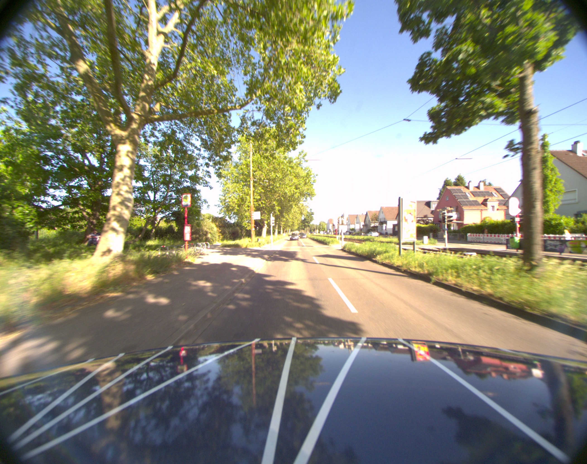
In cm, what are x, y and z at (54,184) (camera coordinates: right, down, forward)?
(-1758, -362, 1509)

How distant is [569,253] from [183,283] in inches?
727

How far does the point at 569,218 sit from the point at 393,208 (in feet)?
162

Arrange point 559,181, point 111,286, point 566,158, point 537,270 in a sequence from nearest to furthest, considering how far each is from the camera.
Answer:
point 537,270
point 111,286
point 559,181
point 566,158

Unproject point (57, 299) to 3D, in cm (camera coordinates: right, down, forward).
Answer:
(-456, 124, 396)

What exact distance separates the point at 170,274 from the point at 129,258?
2.05 m

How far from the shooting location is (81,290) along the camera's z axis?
472 cm

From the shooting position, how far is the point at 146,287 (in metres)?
5.97

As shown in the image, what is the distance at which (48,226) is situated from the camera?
16080 mm

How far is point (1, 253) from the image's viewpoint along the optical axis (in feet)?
24.1

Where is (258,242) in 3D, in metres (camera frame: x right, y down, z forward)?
(-3.83, 0.90, 21.73)

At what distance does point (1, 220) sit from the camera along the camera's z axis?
7.67 meters

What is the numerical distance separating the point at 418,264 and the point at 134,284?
990 cm

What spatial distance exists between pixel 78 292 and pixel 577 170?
135 feet

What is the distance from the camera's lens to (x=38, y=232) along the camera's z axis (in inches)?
353

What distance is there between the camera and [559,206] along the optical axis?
23.9 meters

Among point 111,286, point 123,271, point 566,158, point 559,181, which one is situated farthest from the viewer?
point 566,158

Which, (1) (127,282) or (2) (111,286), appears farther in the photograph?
(1) (127,282)

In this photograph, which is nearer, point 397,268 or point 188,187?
point 397,268

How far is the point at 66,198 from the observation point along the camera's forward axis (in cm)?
1548

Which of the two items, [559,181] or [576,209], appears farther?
[576,209]

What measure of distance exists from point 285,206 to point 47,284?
30.2 m

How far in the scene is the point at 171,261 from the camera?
795 centimetres
